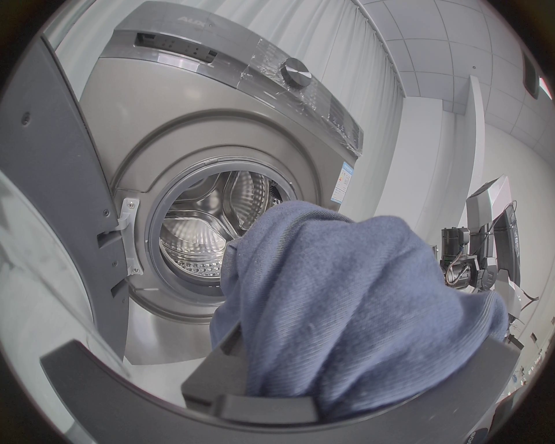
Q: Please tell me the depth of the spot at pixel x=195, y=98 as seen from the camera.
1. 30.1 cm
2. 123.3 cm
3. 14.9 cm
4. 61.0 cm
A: 3
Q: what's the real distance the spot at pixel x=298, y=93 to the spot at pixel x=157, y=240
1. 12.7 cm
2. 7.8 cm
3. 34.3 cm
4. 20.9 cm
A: 3
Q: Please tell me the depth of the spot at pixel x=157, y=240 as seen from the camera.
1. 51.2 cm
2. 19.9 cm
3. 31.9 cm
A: 2
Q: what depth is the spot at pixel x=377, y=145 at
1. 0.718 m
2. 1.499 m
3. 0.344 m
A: 2
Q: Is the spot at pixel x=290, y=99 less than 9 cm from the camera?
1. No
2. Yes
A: 1
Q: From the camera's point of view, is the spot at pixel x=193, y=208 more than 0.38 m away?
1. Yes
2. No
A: 1
